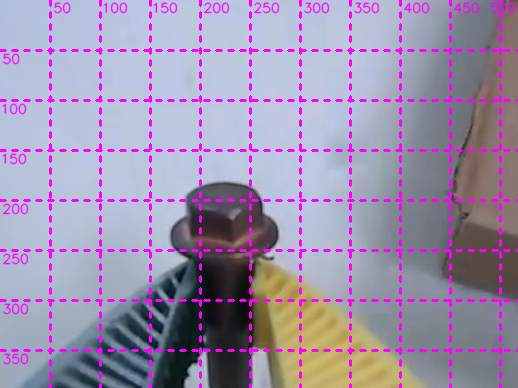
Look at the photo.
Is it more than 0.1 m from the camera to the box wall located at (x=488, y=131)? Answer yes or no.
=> Yes.
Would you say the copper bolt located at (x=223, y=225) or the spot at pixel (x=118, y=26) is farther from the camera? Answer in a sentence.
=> It's the spot at pixel (x=118, y=26).
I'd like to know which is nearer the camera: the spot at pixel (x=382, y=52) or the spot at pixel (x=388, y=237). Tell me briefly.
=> Should be the spot at pixel (x=388, y=237).
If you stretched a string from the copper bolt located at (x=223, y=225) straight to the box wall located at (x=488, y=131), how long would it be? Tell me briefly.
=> Roughly 0.143 m in a straight line.
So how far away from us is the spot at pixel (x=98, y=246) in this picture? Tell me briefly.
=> Somewhere near 0.228 m.
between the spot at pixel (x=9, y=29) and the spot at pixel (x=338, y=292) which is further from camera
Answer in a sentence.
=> The spot at pixel (x=9, y=29) is more distant.
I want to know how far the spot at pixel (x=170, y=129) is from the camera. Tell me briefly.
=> 0.253 m or so.
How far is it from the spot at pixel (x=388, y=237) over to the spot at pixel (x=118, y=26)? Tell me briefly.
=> Around 0.178 m.
